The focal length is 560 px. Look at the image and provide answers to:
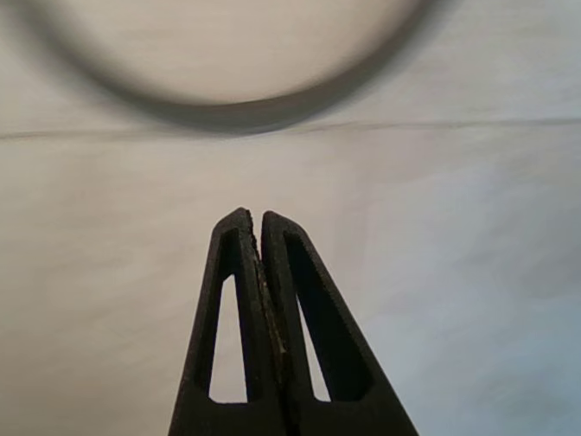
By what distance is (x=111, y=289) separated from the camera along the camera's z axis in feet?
1.254

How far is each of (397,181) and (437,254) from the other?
0.065 metres

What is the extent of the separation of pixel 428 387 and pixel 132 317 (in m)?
0.240

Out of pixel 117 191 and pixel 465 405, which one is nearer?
pixel 117 191

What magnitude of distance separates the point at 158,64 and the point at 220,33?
4.0 centimetres

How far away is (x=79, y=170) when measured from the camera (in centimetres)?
34.0

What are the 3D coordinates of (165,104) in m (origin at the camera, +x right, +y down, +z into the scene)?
(-0.075, -0.067, 0.327)

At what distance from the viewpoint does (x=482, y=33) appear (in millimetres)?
329

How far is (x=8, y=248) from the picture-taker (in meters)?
0.360

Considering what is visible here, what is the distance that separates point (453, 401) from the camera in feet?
1.509

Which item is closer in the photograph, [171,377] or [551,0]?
[551,0]

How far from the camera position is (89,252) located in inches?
14.43

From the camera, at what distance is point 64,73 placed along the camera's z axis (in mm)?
313

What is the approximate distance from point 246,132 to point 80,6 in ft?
0.383

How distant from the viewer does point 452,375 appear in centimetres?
44.7

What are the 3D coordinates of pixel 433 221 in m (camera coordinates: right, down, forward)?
(0.092, 0.003, 0.381)

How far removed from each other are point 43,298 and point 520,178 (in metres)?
0.332

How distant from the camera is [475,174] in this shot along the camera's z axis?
368 millimetres

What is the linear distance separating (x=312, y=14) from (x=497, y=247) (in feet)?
0.656

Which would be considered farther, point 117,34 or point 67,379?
point 67,379

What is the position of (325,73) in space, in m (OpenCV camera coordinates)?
(0.018, -0.083, 0.330)
